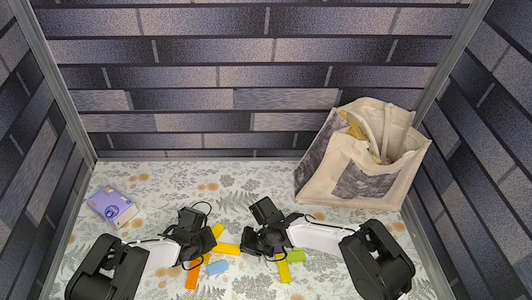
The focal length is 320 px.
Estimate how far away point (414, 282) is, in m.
0.920
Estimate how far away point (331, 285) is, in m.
0.918
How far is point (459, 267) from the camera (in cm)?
91.5
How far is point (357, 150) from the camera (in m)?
0.895
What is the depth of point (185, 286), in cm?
90.6
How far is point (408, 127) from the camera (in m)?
0.923
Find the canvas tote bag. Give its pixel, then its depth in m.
(360, 153), 0.889 m
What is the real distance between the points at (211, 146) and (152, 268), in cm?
52.7
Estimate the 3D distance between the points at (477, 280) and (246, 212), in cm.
67.3
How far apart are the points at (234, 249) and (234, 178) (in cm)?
30.3
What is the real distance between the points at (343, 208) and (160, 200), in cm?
64.1
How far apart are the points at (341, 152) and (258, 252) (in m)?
0.386
